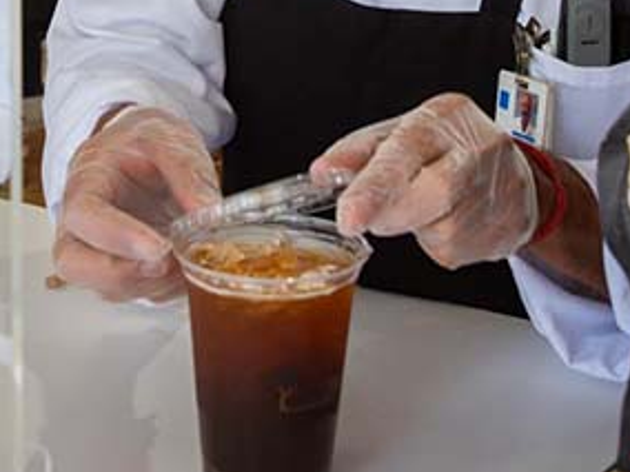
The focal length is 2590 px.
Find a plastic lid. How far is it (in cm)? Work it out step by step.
Position in the image: (267, 202)
Opposite edges: (171, 227), (353, 178)
Size in the image = sqrt((353 - 171)^2 + (227 - 178)^2) = 188 px
Actual size ≈ 9.9 cm
Distance = focal length * actual size / size in the image = 2590 * 9.9 / 188 = 136.4 cm
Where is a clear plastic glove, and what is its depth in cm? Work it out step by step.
Position in the image: (438, 182)
Opposite edges: (324, 154), (537, 209)
Size in the image = sqrt((537 - 324)^2 + (209 - 154)^2) = 220 px
Actual size ≈ 12.2 cm
Distance = focal length * actual size / size in the image = 2590 * 12.2 / 220 = 143.6 cm
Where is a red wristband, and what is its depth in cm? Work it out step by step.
Position in the image: (557, 196)
Opposite edges: (537, 149), (553, 233)
Size in the image = sqrt((553 - 537)^2 + (233 - 149)^2) = 86 px
Actual size ≈ 5.2 cm
Distance = focal length * actual size / size in the image = 2590 * 5.2 / 86 = 156.6 cm
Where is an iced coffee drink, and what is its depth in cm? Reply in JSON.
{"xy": [269, 357], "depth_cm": 129.5}
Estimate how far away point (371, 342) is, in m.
1.57
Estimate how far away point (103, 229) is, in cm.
142.5
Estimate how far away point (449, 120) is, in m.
1.45
